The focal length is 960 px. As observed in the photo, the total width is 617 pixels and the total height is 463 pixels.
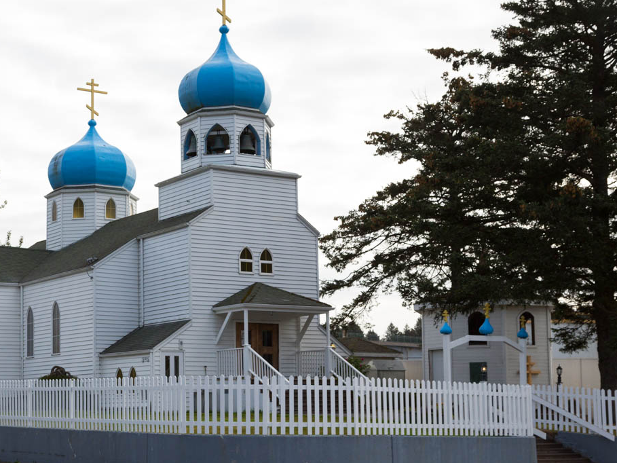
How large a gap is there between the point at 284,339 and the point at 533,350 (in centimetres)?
1464

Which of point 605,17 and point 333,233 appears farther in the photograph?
point 333,233

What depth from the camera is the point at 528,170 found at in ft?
76.8

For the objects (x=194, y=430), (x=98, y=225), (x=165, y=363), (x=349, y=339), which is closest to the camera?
(x=194, y=430)

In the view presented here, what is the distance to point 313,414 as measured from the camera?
18249mm

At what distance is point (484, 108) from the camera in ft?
79.0

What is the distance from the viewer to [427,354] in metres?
44.2

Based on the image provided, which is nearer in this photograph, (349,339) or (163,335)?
(163,335)

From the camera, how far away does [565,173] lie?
2395 centimetres

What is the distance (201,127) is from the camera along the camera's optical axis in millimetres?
32756

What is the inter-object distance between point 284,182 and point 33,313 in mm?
11626

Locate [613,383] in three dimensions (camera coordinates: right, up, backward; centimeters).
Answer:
(743, -369, -2368)

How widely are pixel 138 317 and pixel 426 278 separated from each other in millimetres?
10970

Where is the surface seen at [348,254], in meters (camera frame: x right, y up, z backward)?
(1.33, -0.78, -32.18)

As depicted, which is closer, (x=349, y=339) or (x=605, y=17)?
(x=605, y=17)

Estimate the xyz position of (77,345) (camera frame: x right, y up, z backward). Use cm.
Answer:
(-796, -394, -3307)

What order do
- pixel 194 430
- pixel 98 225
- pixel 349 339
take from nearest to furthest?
1. pixel 194 430
2. pixel 98 225
3. pixel 349 339

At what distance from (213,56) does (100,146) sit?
37.6 feet

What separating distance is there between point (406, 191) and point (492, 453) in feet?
42.2

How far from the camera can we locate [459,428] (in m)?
18.8

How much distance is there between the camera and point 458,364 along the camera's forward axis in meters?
42.4

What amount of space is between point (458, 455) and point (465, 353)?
24356mm

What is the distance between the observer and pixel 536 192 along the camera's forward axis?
2371 cm
